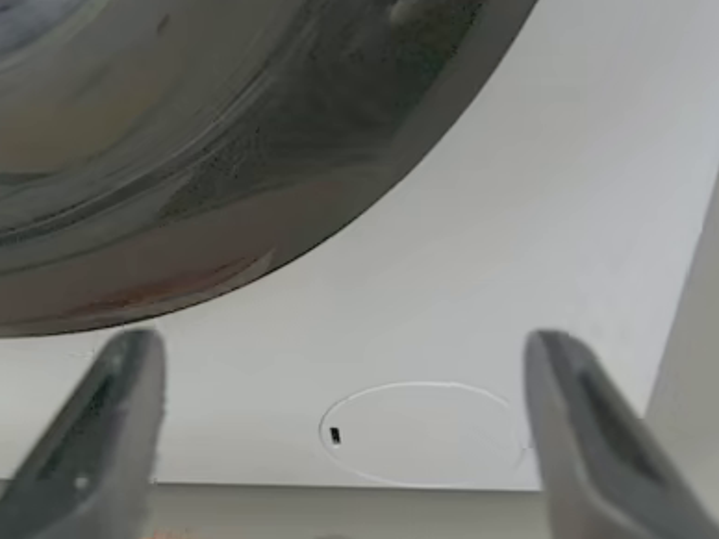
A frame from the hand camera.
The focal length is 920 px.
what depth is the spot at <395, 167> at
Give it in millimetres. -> Its depth is about 297 millimetres.
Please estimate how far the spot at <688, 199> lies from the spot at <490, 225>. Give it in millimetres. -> 79 millimetres
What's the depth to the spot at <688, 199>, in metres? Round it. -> Its depth is about 0.37 metres.
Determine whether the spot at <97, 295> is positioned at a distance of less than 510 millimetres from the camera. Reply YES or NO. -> YES
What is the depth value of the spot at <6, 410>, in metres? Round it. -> I'd estimate 0.51 metres.
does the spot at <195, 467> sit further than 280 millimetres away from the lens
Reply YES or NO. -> YES
